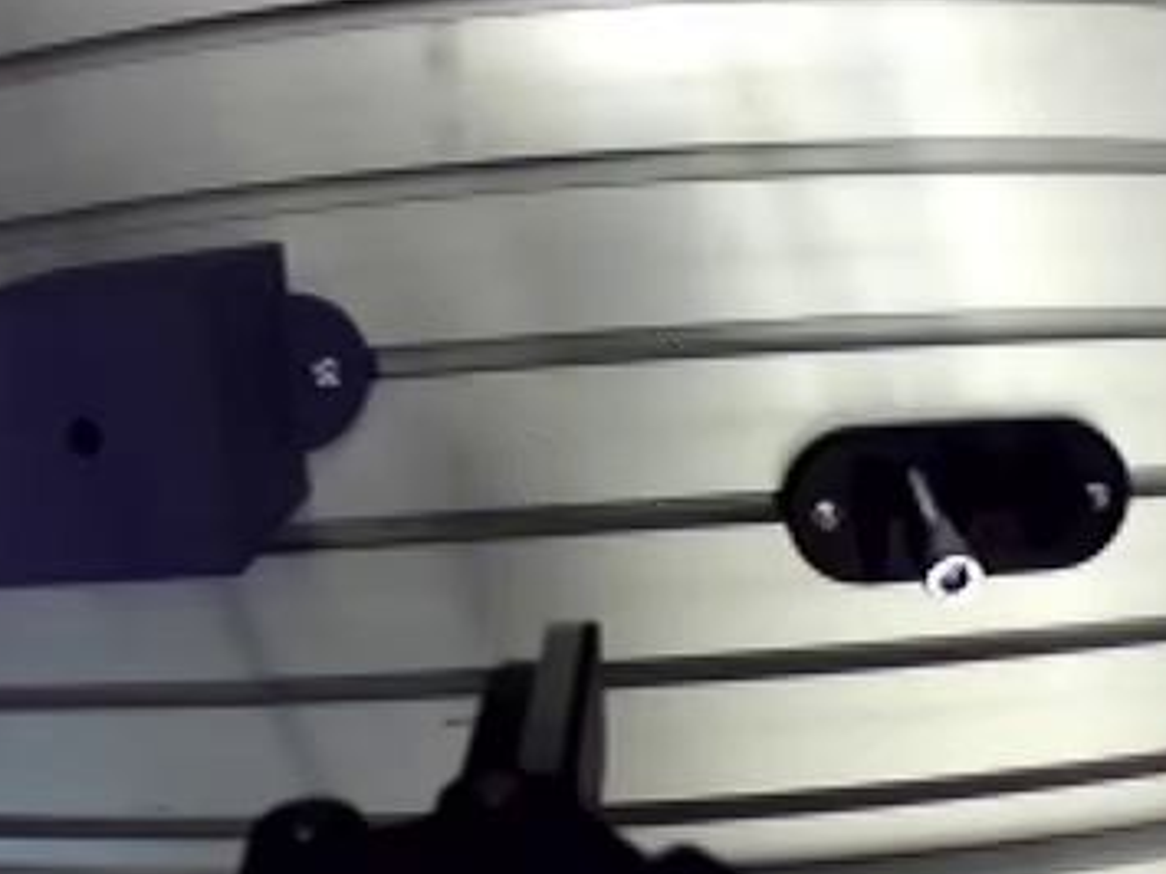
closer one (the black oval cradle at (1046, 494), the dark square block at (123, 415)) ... The dark square block.
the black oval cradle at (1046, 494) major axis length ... 10.5 centimeters.
